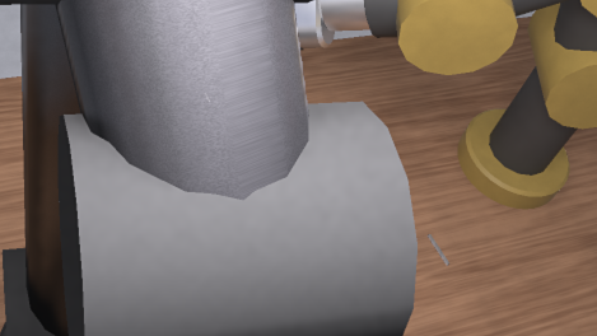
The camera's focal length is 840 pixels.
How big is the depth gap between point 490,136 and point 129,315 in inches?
about 30.5 inches

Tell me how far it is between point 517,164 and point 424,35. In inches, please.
about 12.8 inches

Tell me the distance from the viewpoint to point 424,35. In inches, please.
about 29.0 inches

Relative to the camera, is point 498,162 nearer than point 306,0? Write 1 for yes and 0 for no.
0

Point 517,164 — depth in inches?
about 39.5 inches

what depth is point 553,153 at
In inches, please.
about 38.8 inches

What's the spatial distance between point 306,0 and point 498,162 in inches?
about 30.2 inches

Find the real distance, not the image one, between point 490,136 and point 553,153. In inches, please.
about 3.1 inches

